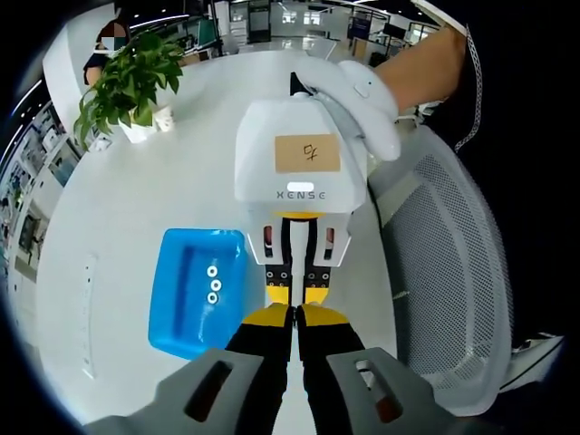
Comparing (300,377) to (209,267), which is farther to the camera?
(209,267)

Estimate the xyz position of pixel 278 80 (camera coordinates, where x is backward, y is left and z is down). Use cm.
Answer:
(-63.2, 6.1, -56.2)

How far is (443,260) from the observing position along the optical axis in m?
0.206

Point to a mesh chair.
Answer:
[444, 299]

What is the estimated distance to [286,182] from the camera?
0.072 metres

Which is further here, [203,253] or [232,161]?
[232,161]

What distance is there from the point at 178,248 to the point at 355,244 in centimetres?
27.2

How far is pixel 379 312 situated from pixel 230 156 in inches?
15.62

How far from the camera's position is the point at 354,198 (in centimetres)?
7.4

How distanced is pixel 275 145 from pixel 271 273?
0.117m

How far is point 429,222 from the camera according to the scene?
0.806 feet

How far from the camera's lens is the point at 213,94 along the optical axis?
1.865ft

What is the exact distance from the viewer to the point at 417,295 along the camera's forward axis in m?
0.228

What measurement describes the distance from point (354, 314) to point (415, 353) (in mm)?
126

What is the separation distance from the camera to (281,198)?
74 millimetres

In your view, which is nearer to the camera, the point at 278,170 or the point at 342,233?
the point at 278,170

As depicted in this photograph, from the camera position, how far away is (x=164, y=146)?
407 mm

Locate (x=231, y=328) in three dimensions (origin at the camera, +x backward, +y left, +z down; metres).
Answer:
(-0.211, 0.081, 0.144)
